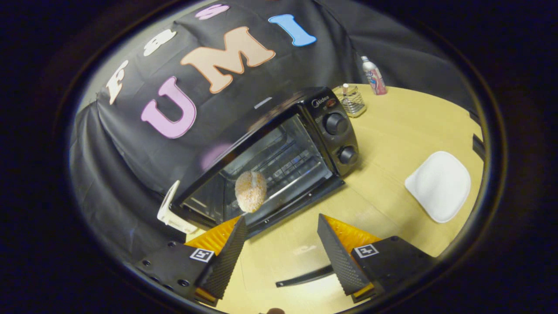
Prompt: Verify: the spot at (251, 191) has smaller depth from the camera than the spot at pixel (249, 138).
Response: no

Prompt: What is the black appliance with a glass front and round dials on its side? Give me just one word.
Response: Oven

Prompt: Out of the spot at pixel (365, 111) and the table at (392, 131), which is closer in? Use a full sentence.
Response: Out of the spot at pixel (365, 111) and the table at (392, 131), closest to the camera is the table at (392, 131).

Prompt: How much extra distance from the camera does the spot at pixel (312, 58) have compared with the spot at (300, 201)? Use a full sentence.
Response: The spot at pixel (312, 58) is farther from the camera than the spot at (300, 201) by 0.272 m.

Prompt: What is the range offset of the spot at pixel (279, 198) behind the spot at pixel (253, 180)? Use a full sentence.
Response: Along the optical axis, the spot at pixel (279, 198) lies beyond the spot at pixel (253, 180) by 0.038 m.

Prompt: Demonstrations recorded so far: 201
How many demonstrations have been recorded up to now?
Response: So far, 201 demonstrations have been recorded.

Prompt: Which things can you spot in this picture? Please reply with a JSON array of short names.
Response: ["toaster oven", "large colorful letters", "black cloth", "small bottle", "glass jar", "white dish", "round brown object", "gripper fingers", "table"]

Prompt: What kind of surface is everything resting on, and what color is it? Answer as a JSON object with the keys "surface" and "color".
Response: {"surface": "table", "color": "pale yellow"}

